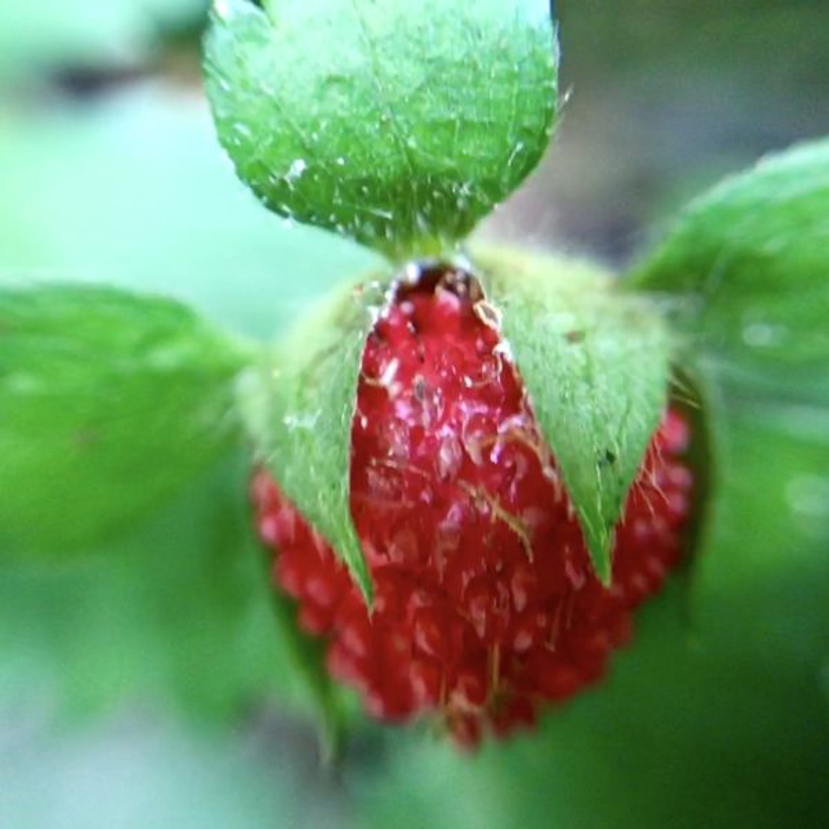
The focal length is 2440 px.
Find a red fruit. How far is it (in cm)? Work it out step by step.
Location: (469, 534)
Edge pixels: (415, 289), (510, 728)
Size in the image = √((510 - 415)² + (728 - 289)²) = 449 px
Real size ≈ 1.2 cm
Distance from the camera = focal length × real size / size in the image = 2440 × 1.2 / 449 = 6.5 cm
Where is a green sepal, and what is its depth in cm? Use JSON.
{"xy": [583, 377], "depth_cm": 6.2}
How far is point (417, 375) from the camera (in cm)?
6.4
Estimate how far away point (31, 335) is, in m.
0.070
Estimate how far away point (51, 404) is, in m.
0.072
